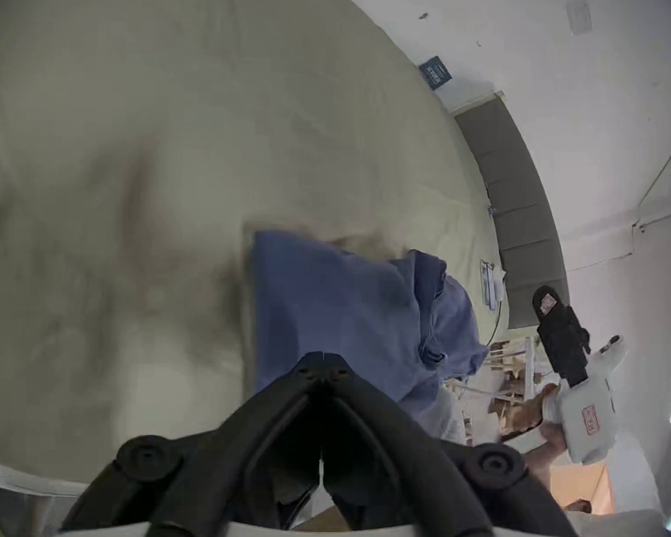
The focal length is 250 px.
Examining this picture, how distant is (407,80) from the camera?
23.36 inches

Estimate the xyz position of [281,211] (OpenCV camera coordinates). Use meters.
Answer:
(-0.040, -0.042, 0.181)

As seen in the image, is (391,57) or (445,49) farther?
(445,49)

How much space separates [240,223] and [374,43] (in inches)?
26.83

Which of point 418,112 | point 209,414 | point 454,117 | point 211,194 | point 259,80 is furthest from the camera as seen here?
point 454,117

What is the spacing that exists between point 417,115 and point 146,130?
0.610m

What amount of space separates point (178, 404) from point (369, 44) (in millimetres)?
729

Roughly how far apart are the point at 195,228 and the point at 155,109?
0.287 ft

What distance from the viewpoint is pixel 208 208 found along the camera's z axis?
13.9cm

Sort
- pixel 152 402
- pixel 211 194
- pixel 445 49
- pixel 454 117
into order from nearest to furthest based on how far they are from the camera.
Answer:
pixel 152 402
pixel 211 194
pixel 445 49
pixel 454 117

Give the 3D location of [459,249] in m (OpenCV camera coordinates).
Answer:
(0.282, -0.041, 0.532)

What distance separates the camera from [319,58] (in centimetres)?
26.0

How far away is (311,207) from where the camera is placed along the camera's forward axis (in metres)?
0.205

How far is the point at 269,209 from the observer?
17.3cm

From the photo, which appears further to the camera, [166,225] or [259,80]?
[259,80]

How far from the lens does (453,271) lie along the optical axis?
471 millimetres

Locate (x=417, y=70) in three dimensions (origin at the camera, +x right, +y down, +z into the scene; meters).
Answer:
(0.376, -0.865, 0.847)

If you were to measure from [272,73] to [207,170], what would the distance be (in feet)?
0.459

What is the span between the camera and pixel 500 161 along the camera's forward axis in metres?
0.938

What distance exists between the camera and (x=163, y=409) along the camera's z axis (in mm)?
102

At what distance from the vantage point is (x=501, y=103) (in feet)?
3.077

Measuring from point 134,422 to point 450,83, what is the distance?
5.029ft

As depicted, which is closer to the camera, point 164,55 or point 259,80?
point 164,55
